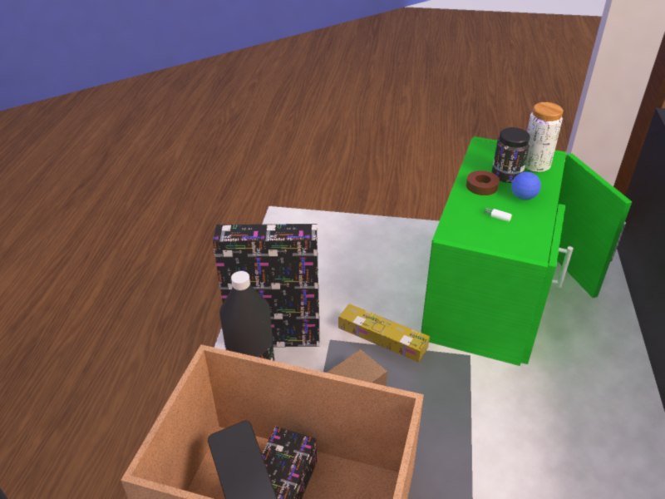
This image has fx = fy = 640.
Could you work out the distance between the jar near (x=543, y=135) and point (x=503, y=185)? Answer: about 0.13 metres
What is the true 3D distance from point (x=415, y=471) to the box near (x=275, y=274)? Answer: about 0.44 metres
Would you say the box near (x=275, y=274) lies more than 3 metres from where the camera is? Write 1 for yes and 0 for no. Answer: 0
